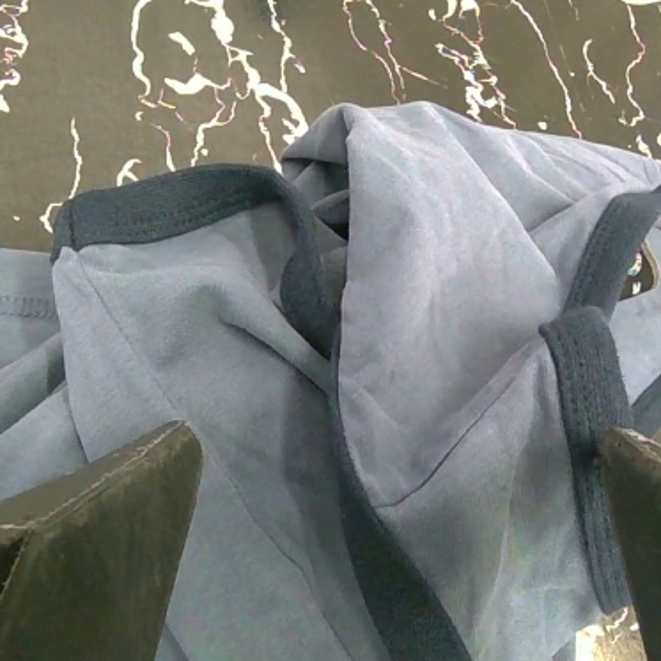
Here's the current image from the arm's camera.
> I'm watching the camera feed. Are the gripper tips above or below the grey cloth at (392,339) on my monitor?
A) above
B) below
B) below
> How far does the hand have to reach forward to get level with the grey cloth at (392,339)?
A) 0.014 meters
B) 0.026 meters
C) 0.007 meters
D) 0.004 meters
B) 0.026 meters
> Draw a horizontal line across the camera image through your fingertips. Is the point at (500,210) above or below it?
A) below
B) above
B) above
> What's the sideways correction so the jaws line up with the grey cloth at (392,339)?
left: 0.003 meters
